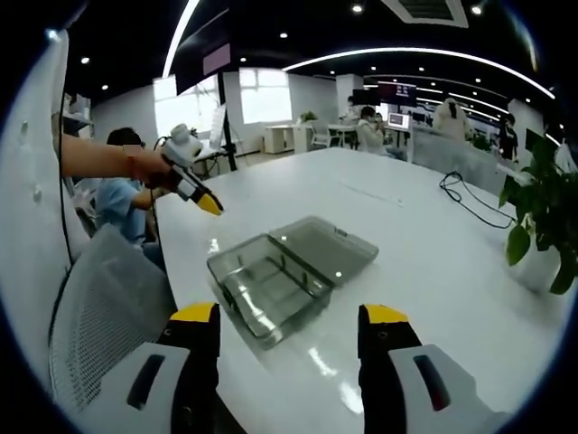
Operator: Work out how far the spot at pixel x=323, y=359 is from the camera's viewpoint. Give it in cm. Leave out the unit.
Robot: 17.7
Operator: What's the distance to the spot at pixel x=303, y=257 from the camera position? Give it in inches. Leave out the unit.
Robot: 11.6
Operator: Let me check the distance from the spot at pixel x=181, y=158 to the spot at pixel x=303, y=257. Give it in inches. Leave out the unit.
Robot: 11.3
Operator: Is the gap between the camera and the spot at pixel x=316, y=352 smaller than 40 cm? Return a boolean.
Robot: true
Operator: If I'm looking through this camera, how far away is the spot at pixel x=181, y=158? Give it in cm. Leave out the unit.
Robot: 30.7
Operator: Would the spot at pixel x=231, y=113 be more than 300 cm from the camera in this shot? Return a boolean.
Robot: true
